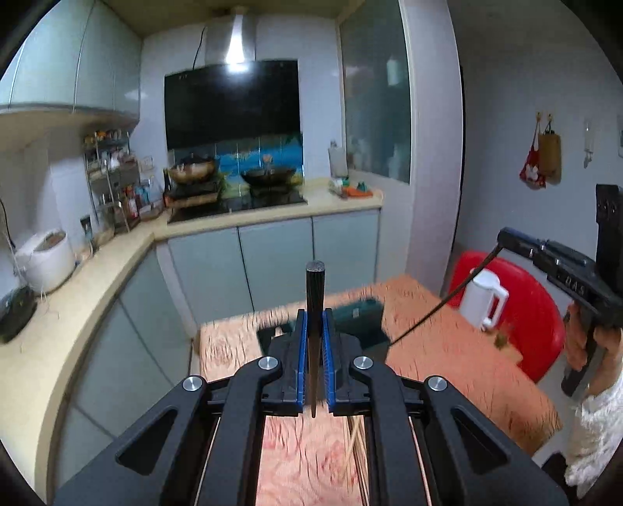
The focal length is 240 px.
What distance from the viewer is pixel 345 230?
1.252 metres

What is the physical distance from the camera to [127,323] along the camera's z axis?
0.642 meters

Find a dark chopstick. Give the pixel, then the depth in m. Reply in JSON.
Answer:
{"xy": [313, 296], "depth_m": 0.108}

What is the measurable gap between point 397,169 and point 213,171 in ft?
3.127

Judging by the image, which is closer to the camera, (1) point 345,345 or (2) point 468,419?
(2) point 468,419

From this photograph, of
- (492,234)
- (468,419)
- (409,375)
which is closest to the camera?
(468,419)

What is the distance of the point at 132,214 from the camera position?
1097 millimetres

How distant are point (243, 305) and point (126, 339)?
0.732 metres

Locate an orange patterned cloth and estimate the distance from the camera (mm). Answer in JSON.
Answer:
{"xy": [447, 350], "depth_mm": 462}

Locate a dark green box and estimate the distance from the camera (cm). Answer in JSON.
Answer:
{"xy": [360, 319], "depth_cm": 37.7}

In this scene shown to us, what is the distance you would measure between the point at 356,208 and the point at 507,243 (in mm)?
1066

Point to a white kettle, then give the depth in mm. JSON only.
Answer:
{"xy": [483, 297], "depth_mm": 718}

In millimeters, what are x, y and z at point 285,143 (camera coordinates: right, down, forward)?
(-172, -770, 1471)

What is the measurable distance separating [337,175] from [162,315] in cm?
137.3

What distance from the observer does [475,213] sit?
194.6 cm

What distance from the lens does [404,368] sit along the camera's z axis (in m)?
0.439

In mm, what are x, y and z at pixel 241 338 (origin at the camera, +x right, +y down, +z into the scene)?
(-167, 193, 544)

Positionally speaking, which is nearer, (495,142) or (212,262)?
(212,262)

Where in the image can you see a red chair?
[537,311]

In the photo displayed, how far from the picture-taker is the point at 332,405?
66mm

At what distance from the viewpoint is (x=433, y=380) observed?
67 millimetres

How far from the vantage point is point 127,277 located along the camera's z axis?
698mm
